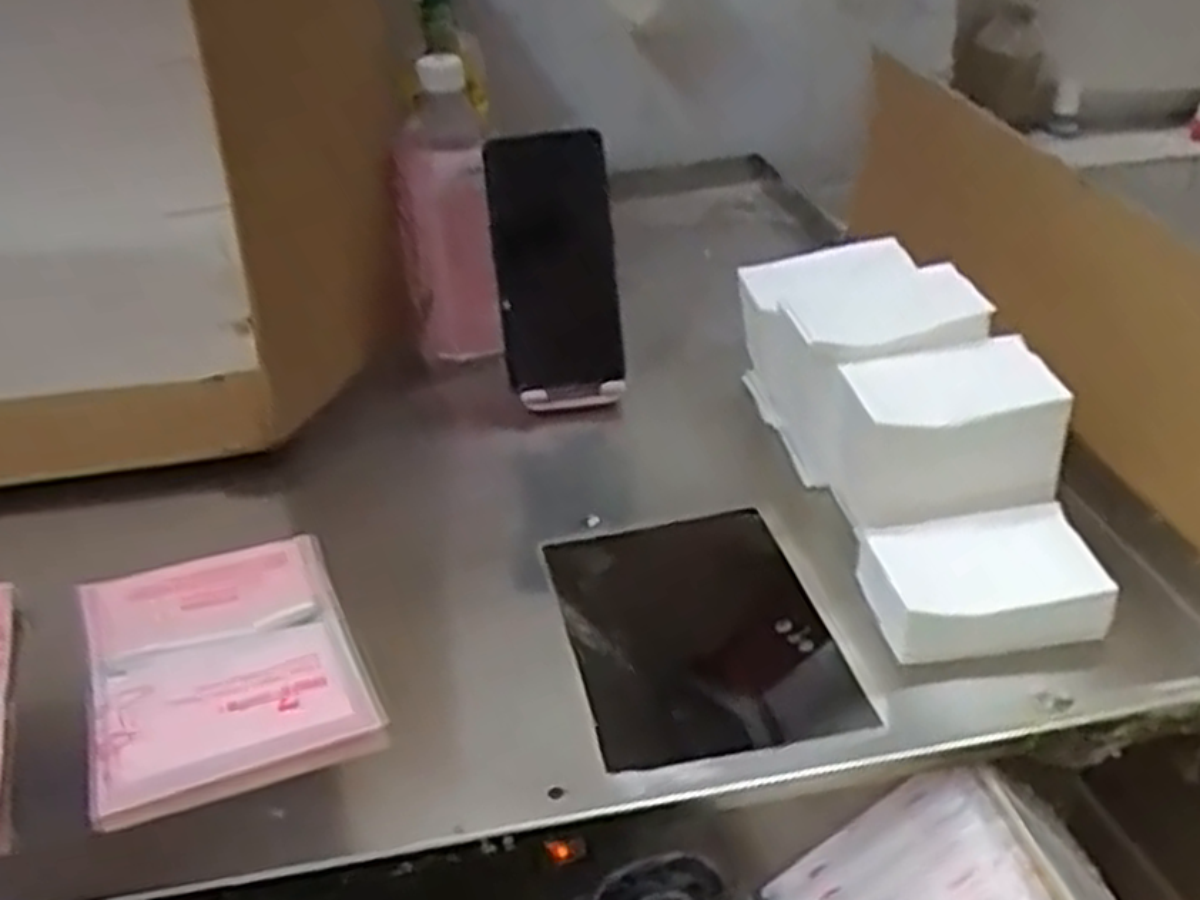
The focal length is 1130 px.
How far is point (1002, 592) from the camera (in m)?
0.531
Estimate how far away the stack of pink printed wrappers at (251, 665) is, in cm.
53.7
